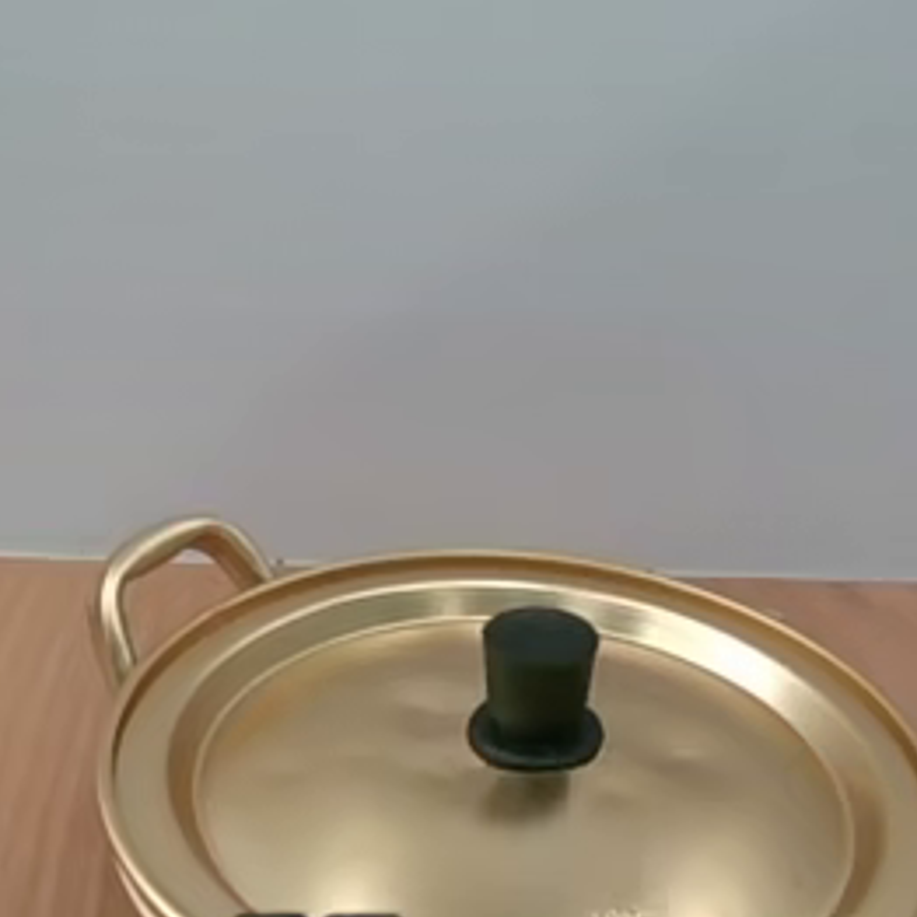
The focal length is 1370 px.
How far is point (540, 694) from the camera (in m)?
0.26
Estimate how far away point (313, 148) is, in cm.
43.2
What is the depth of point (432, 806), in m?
0.26
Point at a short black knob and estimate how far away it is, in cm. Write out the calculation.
Pixel: (537, 687)
Edge pixels: (537, 607), (537, 771)
Span in the image = 771 - 607 = 164 px
Physical span: about 3.3 cm
Depth = focal length * physical span / span in the image = 1370 * 3.3 / 164 = 27.6 cm
